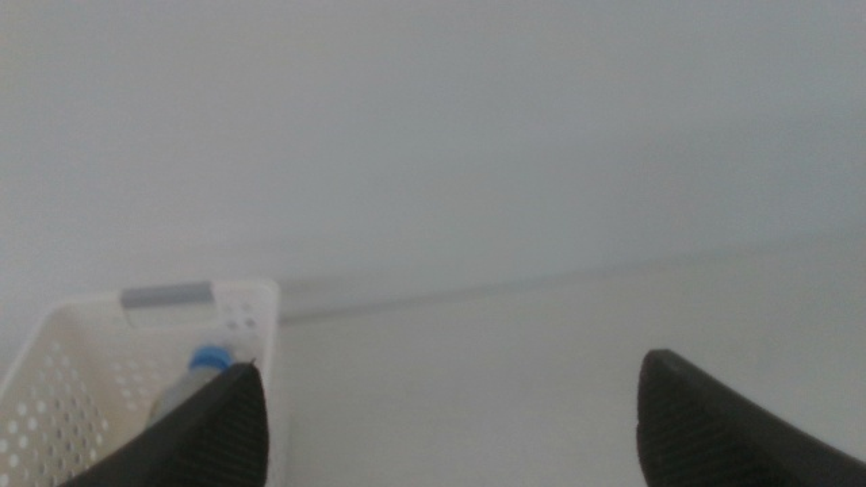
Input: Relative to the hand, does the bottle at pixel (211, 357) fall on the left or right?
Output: Left.
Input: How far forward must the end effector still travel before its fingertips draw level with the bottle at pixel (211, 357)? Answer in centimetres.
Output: 33.4cm.
